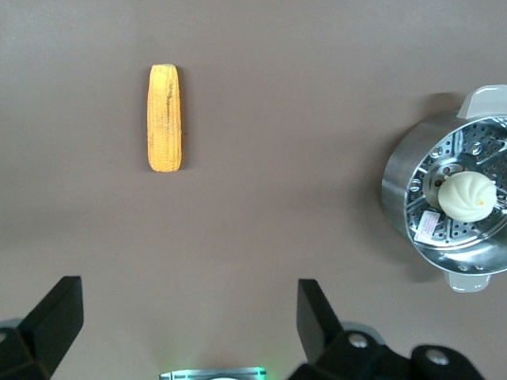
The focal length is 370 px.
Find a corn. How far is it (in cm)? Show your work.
Position in the image: (163, 91)
Edges: (164, 64), (164, 171)
Size in pixels = 171 - 64 = 107 px
Real size ≈ 15.5 cm
Depth = focal length × real size / size in pixels = 370 × 15.5 / 107 = 53.6 cm
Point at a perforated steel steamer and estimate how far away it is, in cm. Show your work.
Position in the image: (473, 138)
Edges: (450, 113), (450, 285)
Size in pixels = 285 - 113 = 172 px
Real size ≈ 26.3 cm
Depth = focal length × real size / size in pixels = 370 × 26.3 / 172 = 56.6 cm
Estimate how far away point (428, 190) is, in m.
0.591
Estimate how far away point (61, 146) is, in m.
0.568
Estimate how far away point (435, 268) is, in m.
0.627
